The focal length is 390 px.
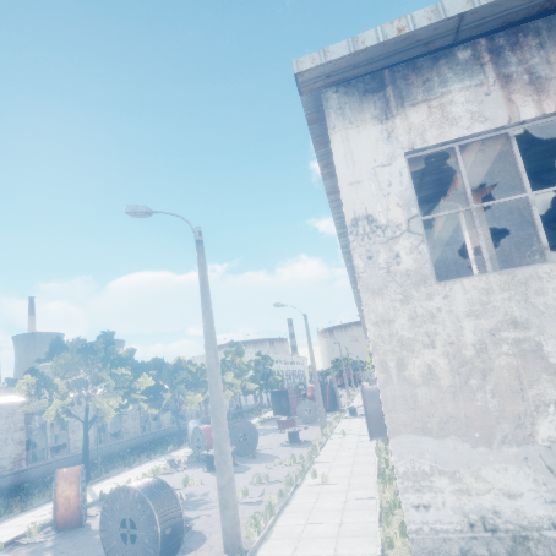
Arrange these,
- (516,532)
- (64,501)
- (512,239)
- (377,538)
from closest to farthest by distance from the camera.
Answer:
1. (516,532)
2. (377,538)
3. (64,501)
4. (512,239)

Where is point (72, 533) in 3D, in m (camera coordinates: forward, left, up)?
(12.44, 7.02, -8.73)

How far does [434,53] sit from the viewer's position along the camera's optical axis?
324 inches

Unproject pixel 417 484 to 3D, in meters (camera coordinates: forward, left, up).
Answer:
(6.52, -2.29, -3.46)

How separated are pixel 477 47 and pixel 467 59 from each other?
286 mm

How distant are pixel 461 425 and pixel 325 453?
15923 millimetres

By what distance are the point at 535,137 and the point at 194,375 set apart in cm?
2707

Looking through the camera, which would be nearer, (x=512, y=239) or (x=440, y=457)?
(x=440, y=457)

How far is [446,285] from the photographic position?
23.4 ft

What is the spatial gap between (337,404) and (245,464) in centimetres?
2578

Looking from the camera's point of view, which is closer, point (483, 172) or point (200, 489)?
point (483, 172)

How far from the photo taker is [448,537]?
20.5 ft

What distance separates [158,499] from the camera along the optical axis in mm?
9053

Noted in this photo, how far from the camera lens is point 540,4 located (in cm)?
764

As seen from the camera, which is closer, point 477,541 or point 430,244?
point 477,541

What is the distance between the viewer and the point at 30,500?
16.7 m

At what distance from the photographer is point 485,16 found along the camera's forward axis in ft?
25.0

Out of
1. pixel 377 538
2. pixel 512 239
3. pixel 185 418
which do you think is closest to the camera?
pixel 377 538

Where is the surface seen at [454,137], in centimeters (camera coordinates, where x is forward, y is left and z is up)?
(770, -325, 257)

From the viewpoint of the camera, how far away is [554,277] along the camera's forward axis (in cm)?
680

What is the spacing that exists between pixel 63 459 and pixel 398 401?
23.5 meters

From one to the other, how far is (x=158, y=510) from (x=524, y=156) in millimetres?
14915

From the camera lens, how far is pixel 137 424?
112ft
